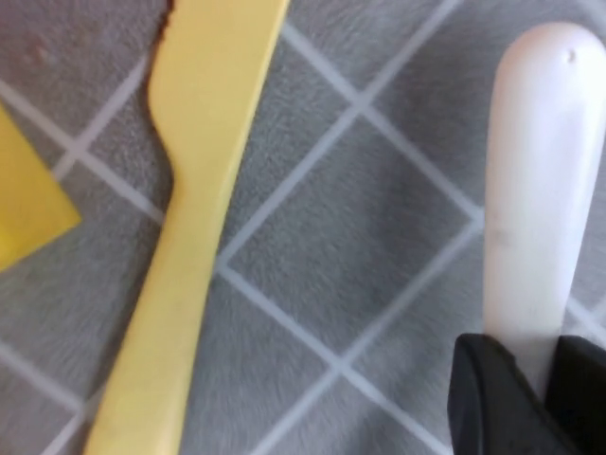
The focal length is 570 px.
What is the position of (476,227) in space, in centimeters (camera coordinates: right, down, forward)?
(4.2, -0.2, 13.7)

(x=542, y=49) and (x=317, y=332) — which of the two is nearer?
(x=542, y=49)

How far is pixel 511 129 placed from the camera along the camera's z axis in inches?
3.97

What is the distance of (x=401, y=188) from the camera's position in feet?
0.444

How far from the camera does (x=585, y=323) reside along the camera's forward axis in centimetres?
14.4

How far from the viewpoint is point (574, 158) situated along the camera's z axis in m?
0.099

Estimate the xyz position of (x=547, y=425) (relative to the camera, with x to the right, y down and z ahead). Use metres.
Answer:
(0.033, 0.026, 0.077)

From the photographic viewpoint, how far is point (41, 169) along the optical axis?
0.124 metres

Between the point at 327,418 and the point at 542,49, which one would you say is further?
the point at 327,418

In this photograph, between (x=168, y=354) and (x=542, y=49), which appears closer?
(x=542, y=49)

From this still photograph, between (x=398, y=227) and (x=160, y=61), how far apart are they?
0.216 ft

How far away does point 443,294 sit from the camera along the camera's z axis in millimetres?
140

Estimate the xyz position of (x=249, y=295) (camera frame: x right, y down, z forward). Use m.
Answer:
(-0.012, 0.015, 0.139)

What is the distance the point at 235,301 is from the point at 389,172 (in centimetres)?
4.8

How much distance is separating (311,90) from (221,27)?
24 millimetres

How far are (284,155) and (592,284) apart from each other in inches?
3.24

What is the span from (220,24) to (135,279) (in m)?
0.061

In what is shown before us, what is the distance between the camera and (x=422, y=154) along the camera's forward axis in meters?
0.134

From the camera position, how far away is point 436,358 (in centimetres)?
14.4

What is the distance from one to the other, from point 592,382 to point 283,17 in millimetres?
93

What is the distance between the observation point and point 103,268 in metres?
0.135
